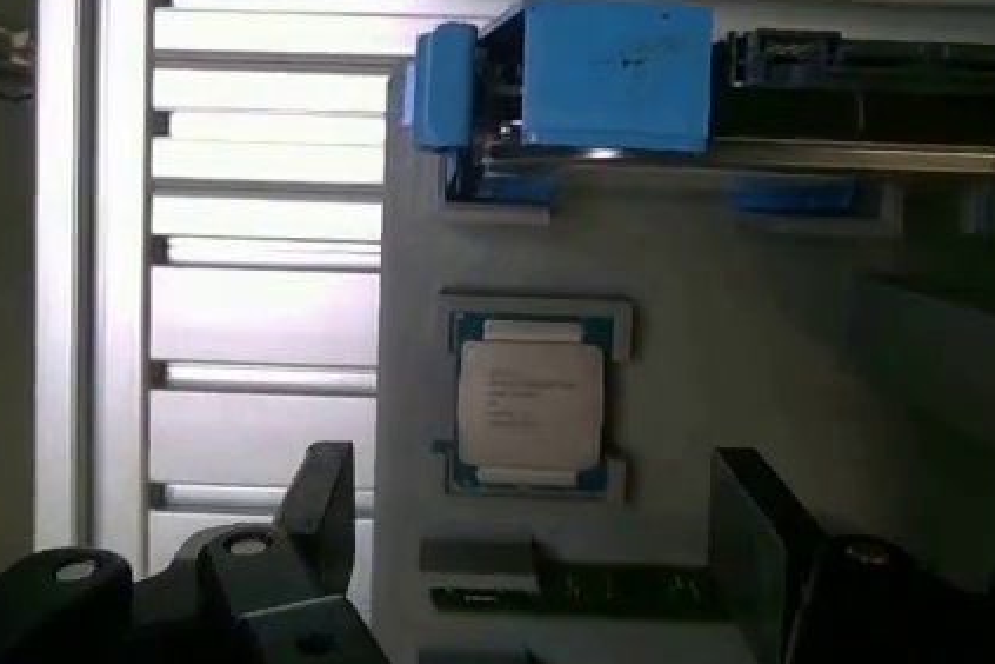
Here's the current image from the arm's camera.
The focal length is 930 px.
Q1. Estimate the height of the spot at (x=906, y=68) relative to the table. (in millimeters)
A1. 151 millimetres

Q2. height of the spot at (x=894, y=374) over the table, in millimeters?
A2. 29 millimetres

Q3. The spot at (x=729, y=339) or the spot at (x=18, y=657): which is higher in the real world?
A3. the spot at (x=18, y=657)

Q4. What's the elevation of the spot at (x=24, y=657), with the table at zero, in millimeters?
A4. 206 millimetres

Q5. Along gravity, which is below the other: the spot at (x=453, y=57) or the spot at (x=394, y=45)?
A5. the spot at (x=394, y=45)

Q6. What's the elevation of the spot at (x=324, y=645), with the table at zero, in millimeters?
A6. 205 millimetres

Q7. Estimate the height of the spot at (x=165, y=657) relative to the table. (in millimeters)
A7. 191 millimetres

